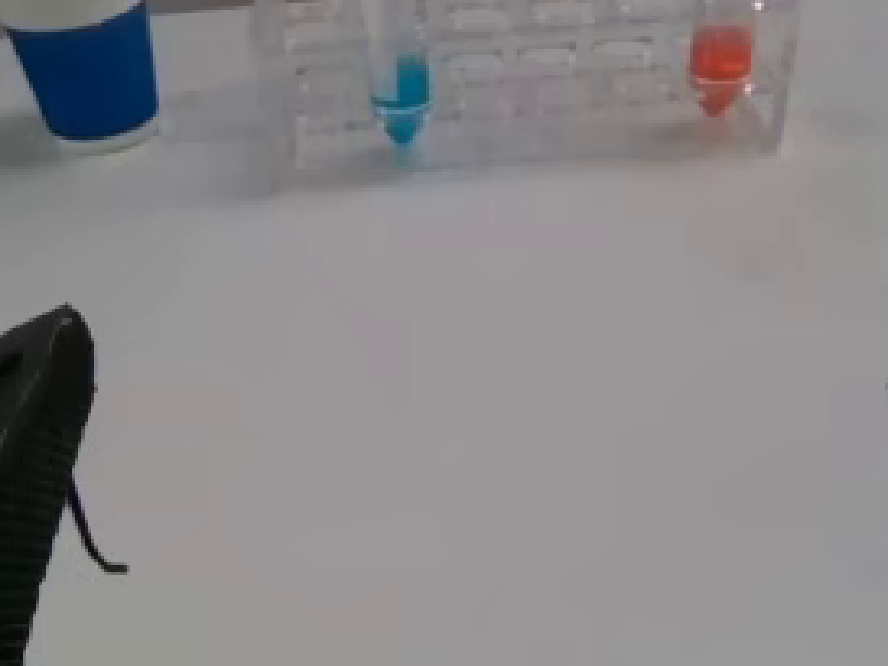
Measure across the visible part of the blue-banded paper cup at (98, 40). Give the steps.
Actual span ≈ 6.1 cm
Edges: (18, 49), (148, 35)
Apparent span = sqrt((148 - 18)^2 + (49 - 35)^2) = 131 px
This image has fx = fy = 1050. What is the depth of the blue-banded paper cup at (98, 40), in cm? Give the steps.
Distance = focal length * actual span / apparent span = 1050 * 6.1 / 131 = 48.9 cm
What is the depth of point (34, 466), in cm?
10.1
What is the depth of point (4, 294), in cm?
45.0
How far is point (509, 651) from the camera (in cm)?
29.3
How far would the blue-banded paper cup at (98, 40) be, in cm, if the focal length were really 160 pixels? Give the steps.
Distance = focal length * actual span / apparent span = 160 * 6.1 / 131 = 7.5 cm
